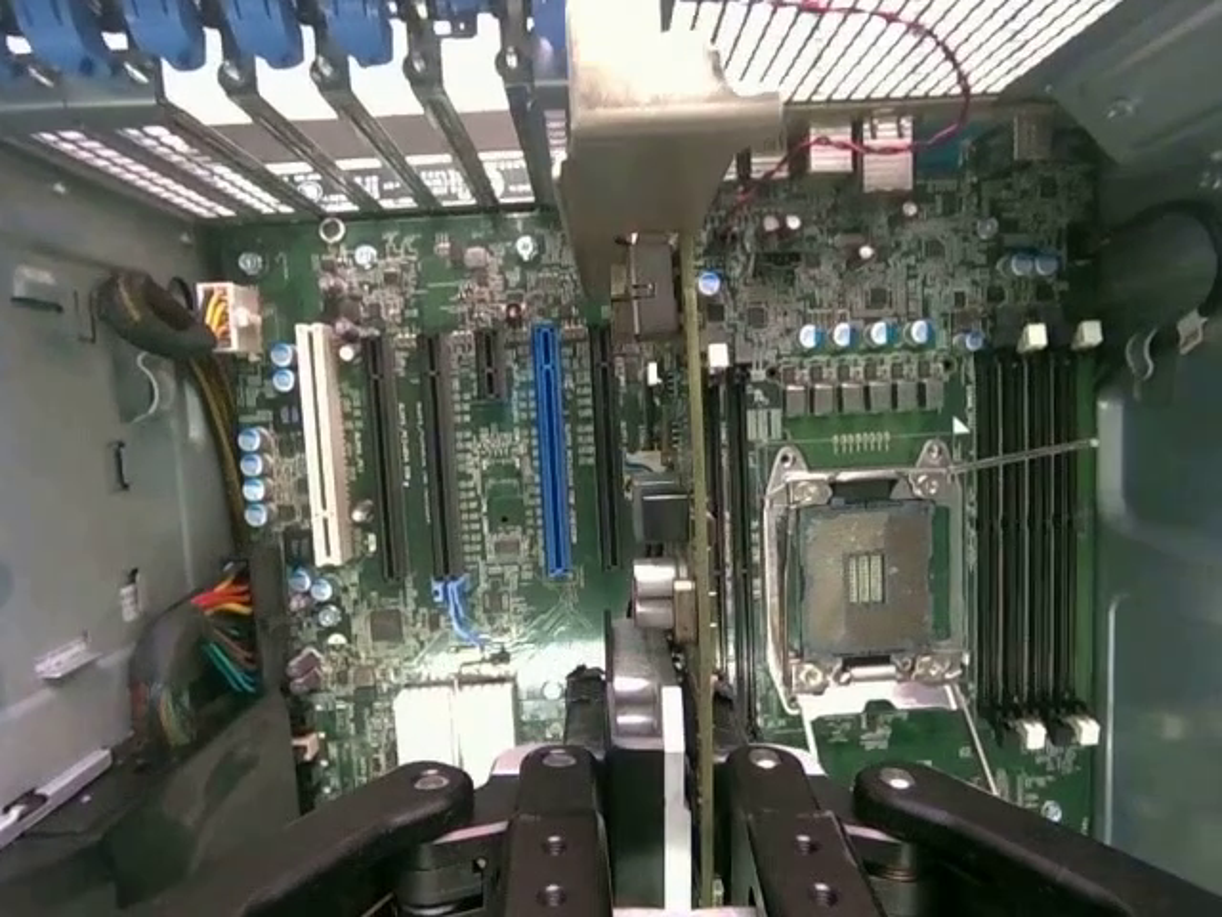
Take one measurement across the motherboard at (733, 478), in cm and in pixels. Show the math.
True size ~ 31.4 cm
Endpoints: (247, 478), (1093, 478)
Size in the image = 1093 - 247 = 846 px
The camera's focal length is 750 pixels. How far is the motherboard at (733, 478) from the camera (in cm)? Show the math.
Depth = focal length * true size / size in the image = 750 * 31.4 / 846 = 27.8 cm
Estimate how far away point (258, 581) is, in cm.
25.9
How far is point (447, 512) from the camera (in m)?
0.275
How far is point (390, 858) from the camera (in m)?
0.091
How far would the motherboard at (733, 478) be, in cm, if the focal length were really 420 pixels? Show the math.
Depth = focal length * true size / size in the image = 420 * 31.4 / 846 = 15.6 cm
